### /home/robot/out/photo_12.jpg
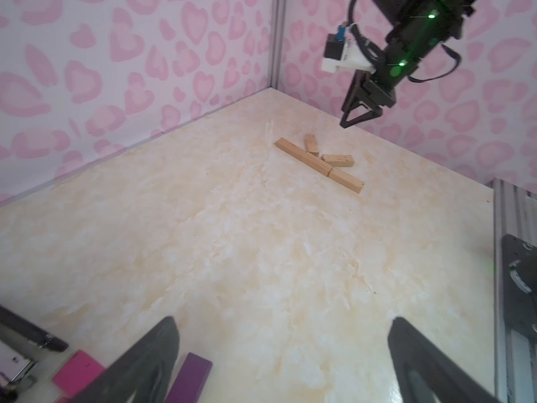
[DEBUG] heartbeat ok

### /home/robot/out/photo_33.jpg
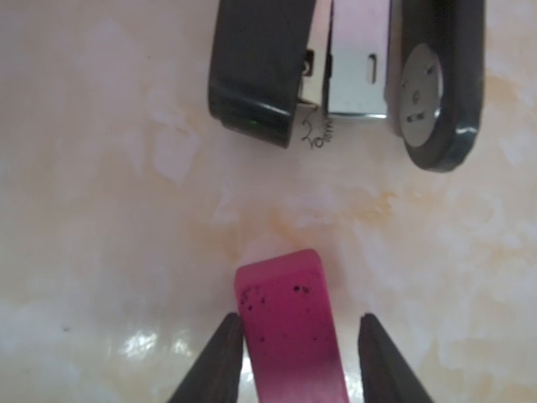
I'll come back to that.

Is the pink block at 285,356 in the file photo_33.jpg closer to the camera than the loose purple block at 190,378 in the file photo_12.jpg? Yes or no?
Yes
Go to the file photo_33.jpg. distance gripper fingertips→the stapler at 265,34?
8.3 cm
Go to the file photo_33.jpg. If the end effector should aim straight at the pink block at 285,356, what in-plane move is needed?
Left 0.5 cm, down 0.7 cm
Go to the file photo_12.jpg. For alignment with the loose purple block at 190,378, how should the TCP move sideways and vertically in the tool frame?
Left 9.8 cm, down 17.8 cm
